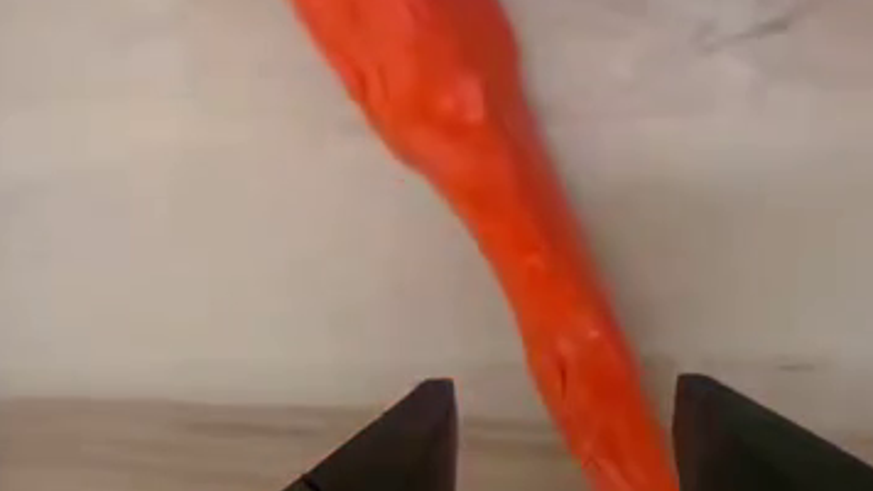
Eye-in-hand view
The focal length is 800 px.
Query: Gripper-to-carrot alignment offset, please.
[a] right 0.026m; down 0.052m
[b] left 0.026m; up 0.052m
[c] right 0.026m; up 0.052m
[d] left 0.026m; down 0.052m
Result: [b] left 0.026m; up 0.052m
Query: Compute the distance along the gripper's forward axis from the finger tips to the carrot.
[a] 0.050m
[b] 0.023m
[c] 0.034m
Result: [a] 0.050m
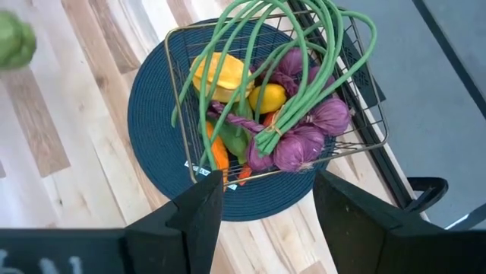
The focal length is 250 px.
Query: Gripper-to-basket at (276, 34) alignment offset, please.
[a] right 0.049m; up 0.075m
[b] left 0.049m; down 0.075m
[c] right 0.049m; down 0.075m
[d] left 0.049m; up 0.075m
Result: [a] right 0.049m; up 0.075m
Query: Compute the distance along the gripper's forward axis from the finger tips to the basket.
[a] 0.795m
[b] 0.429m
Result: [b] 0.429m
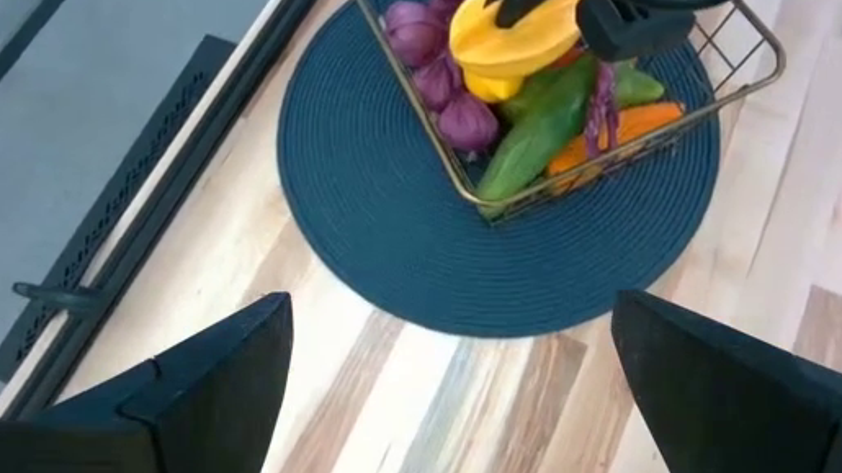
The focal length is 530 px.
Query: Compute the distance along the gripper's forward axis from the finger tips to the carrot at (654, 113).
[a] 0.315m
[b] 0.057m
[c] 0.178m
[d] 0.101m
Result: [a] 0.315m
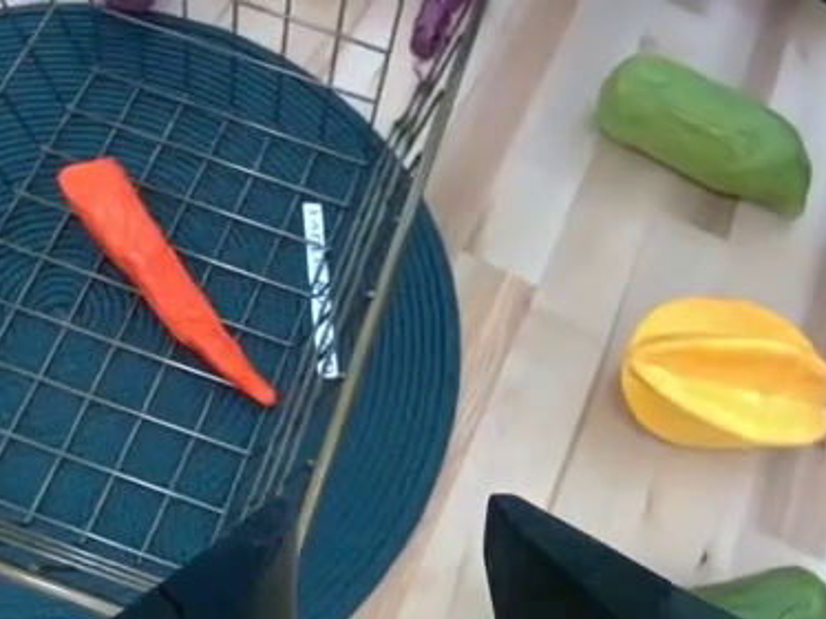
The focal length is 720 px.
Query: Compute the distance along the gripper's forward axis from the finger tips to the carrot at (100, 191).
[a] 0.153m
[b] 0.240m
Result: [b] 0.240m
